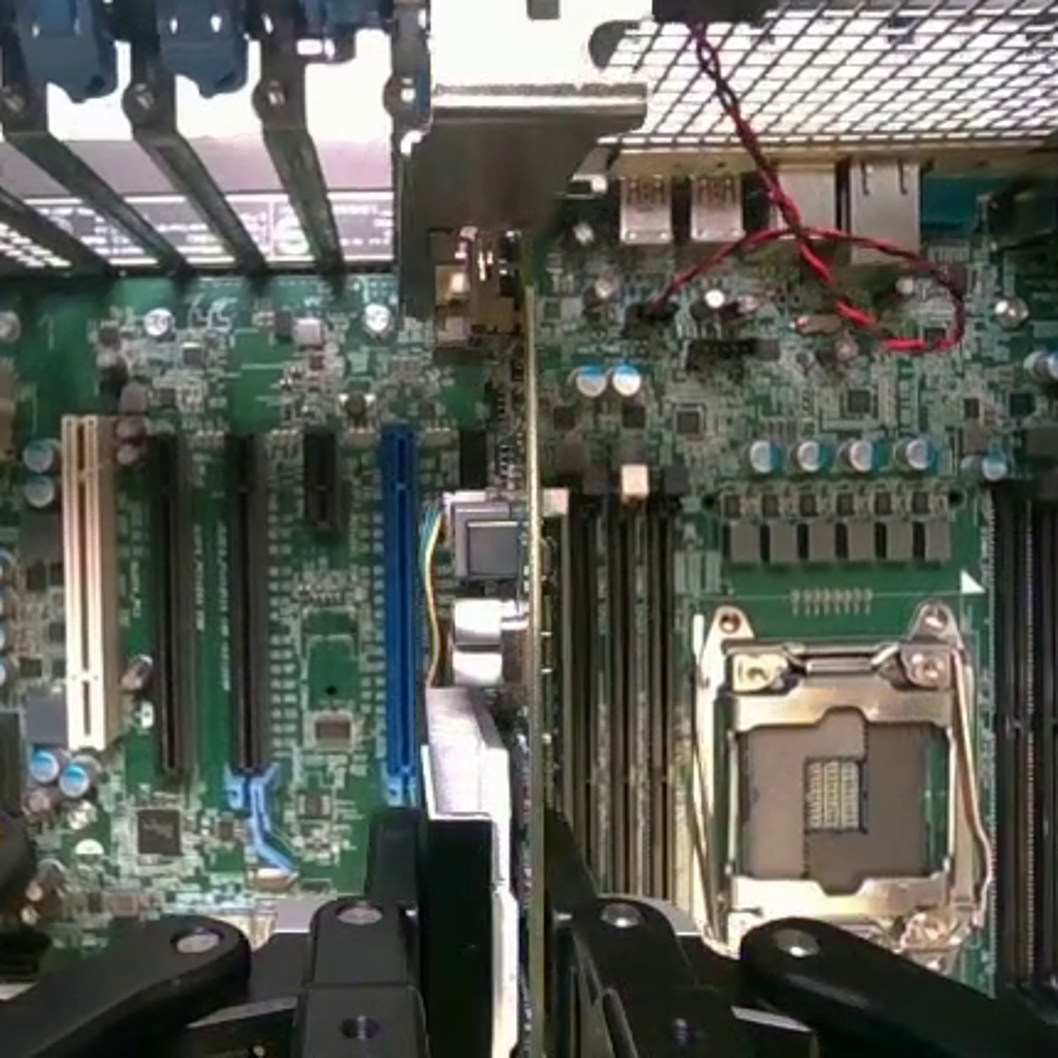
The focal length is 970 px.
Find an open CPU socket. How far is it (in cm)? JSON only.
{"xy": [830, 791], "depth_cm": 26.0}
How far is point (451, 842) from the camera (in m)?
0.114
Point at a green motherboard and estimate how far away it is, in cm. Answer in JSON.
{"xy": [323, 714], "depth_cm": 26.1}
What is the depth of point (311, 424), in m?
0.261
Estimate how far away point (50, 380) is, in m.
0.261
